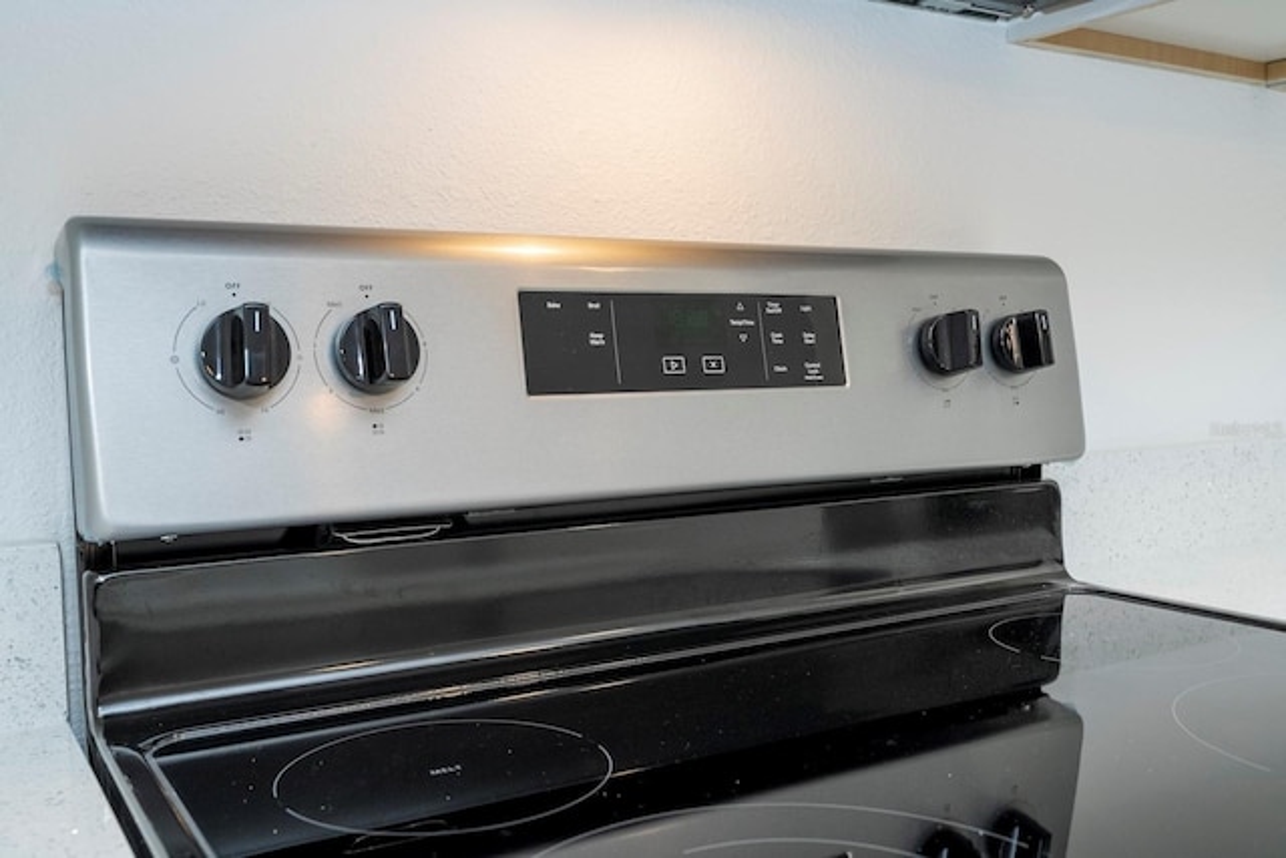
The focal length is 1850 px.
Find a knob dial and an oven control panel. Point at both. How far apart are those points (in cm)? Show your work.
Knob dial: at (244, 352), depth: about 100.4 cm
Oven control panel: at (533, 372), depth: about 109.9 cm
Difference across the image: about 15.2 cm
Depth difference = 109.9 - 100.4 = 9.5 cm
Straight-line distance = sqrt(difference across the image^2 + depth difference^2) = sqrt(15.2^2 + 9.5^2) = 17.9 cm
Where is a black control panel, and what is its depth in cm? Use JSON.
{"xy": [676, 340], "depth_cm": 114.7}
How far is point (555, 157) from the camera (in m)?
1.24
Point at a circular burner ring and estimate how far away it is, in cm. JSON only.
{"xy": [441, 776], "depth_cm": 95.3}
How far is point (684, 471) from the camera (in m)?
1.14
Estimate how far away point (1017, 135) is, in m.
1.49
